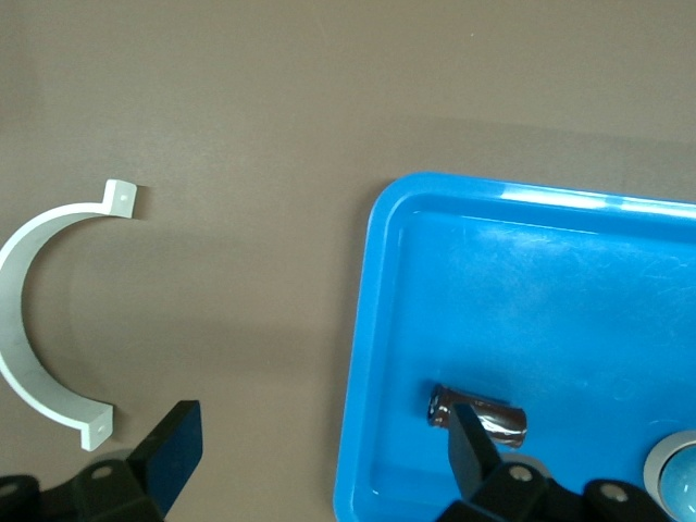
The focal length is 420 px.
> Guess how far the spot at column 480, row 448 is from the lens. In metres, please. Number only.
0.118
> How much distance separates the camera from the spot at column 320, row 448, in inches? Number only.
12.6
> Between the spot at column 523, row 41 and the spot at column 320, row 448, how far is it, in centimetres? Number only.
32.7
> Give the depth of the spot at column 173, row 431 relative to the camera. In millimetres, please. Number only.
128
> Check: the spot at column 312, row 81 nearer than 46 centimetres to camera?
Yes
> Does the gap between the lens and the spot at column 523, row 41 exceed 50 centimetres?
No
